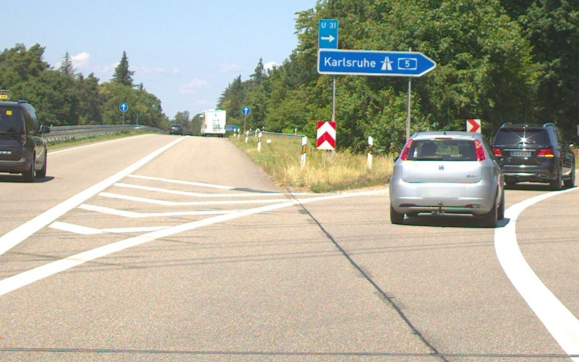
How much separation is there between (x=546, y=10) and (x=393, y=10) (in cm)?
834

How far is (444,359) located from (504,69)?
56.1m

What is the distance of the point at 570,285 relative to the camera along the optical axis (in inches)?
669

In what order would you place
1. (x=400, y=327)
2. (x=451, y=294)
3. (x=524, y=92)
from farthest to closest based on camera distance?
1. (x=524, y=92)
2. (x=451, y=294)
3. (x=400, y=327)

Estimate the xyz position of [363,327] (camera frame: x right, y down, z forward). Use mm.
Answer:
(564, 1100, 13071)

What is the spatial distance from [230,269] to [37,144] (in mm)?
19675

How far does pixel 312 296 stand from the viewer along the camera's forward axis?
15199 mm

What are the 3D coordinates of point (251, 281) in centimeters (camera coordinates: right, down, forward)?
(-36, 96, 1657)

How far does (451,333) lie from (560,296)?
10.6 ft

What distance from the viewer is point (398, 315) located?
13911 millimetres

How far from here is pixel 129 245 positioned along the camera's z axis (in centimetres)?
2060

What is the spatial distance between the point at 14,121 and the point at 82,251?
17.7m

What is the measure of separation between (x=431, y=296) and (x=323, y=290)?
102 centimetres

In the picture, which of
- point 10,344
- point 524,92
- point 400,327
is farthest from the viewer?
point 524,92

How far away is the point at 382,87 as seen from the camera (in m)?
62.2

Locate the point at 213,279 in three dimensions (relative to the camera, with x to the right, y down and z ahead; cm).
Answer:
(-73, 94, 1663)

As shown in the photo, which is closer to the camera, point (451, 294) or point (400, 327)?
point (400, 327)

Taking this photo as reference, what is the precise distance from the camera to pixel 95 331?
1257cm

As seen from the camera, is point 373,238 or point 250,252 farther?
point 373,238

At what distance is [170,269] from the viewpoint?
58.1 ft

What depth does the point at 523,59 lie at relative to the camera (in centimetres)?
6688

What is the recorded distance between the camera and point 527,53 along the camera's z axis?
219 feet

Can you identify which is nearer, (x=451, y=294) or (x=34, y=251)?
(x=451, y=294)
